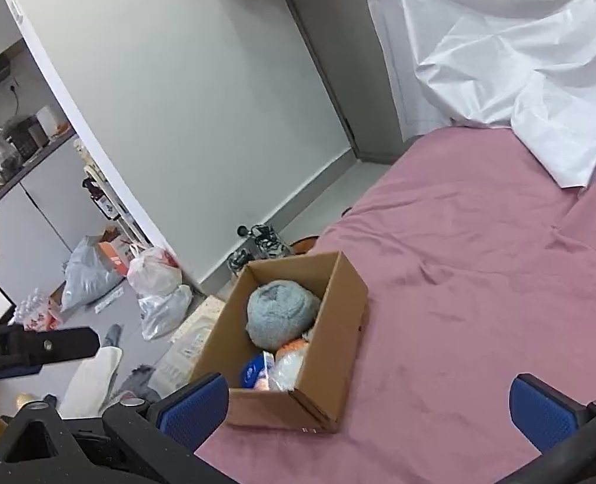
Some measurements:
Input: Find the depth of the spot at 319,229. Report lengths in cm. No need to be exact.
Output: about 168 cm
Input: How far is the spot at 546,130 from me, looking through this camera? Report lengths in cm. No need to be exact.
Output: about 64 cm
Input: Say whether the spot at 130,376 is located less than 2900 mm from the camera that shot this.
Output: yes
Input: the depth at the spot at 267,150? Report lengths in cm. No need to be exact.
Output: about 171 cm
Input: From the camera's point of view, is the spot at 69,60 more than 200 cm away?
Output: no
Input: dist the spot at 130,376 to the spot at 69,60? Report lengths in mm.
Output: about 1104 mm
